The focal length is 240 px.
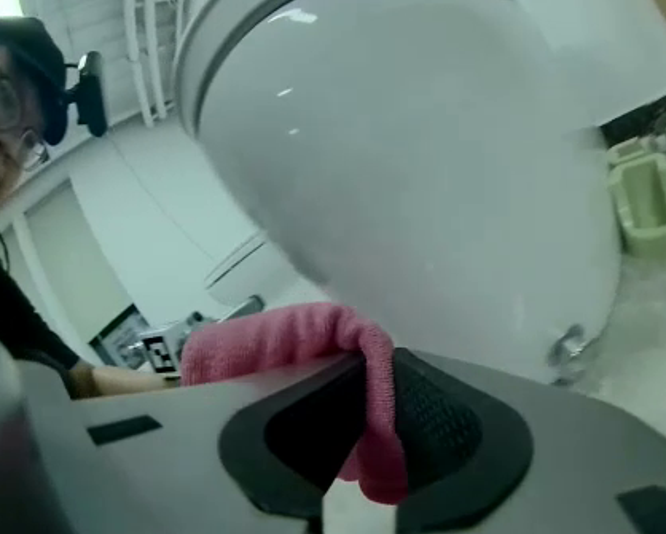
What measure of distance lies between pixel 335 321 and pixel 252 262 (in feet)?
2.586

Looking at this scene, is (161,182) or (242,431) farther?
(161,182)

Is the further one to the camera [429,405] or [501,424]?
[429,405]

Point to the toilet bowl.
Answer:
(413, 155)

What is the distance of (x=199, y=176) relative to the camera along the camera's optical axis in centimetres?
249.1

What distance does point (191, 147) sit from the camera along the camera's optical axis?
97.81 inches

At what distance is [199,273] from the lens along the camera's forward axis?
2372 millimetres

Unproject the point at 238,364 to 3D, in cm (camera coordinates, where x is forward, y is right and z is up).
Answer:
(10.0, -4.1, -4.1)

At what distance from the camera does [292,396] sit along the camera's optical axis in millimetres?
76

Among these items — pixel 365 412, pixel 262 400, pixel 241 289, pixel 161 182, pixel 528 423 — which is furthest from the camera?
pixel 161 182

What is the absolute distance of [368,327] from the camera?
10.2 cm

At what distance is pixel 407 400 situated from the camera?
0.093 metres

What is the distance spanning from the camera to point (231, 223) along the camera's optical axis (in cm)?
255.2

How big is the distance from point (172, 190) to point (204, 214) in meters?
0.452

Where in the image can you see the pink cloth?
[279,341]

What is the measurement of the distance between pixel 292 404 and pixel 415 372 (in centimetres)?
4.6

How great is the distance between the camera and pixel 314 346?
0.344ft

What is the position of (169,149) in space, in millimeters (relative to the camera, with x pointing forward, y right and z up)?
(2386, -1921, 1259)
